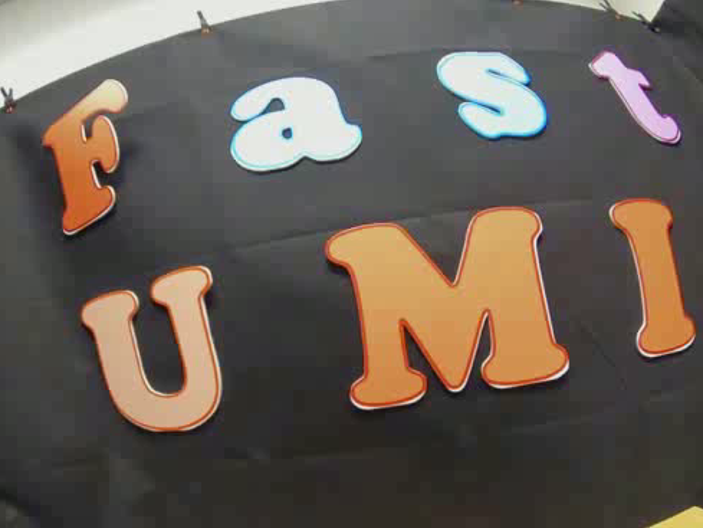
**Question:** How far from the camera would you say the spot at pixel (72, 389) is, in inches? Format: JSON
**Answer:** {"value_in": 27}

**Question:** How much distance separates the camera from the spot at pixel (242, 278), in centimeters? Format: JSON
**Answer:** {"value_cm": 73}

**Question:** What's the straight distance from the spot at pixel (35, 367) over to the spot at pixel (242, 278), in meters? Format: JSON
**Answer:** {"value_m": 0.45}

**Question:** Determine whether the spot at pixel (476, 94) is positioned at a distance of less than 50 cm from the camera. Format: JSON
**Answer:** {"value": false}

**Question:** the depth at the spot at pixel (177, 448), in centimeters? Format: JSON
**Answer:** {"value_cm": 65}

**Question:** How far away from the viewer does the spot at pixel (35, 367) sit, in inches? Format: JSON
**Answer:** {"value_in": 27}

